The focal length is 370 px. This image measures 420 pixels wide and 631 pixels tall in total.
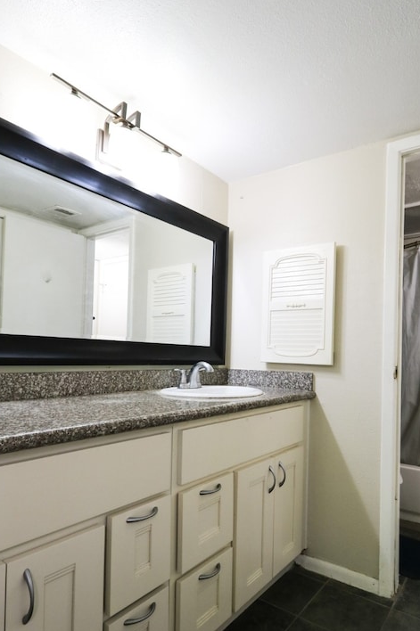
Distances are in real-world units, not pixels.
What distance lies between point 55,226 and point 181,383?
31.9 inches

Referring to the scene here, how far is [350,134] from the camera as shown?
170cm

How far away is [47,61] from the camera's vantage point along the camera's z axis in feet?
4.57

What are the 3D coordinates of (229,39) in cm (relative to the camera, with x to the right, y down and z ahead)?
(7, -86, 126)

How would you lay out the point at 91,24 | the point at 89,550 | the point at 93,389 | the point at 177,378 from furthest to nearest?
the point at 177,378 > the point at 93,389 > the point at 91,24 > the point at 89,550

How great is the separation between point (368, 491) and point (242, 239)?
4.71ft

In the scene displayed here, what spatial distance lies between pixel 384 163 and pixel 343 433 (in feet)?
4.08

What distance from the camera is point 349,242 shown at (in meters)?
1.77

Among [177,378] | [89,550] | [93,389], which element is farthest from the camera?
[177,378]

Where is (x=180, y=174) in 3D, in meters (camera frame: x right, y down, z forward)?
(-0.14, -0.68, 1.93)

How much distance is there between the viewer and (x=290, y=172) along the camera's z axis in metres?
2.00

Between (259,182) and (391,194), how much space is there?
0.72 metres

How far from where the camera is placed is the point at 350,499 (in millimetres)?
1623

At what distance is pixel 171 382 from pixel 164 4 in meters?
1.36

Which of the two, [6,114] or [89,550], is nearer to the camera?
[89,550]

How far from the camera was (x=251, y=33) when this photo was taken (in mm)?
1228

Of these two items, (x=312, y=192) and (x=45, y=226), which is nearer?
(x=45, y=226)

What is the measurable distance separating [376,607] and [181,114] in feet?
7.20

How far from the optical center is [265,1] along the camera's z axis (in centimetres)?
112

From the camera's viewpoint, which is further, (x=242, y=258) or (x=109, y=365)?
(x=242, y=258)

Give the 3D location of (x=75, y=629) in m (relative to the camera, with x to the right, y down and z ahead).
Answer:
(-0.30, 0.70, 0.79)

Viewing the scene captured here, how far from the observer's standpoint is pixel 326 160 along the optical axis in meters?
1.88

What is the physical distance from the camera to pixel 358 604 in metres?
1.42
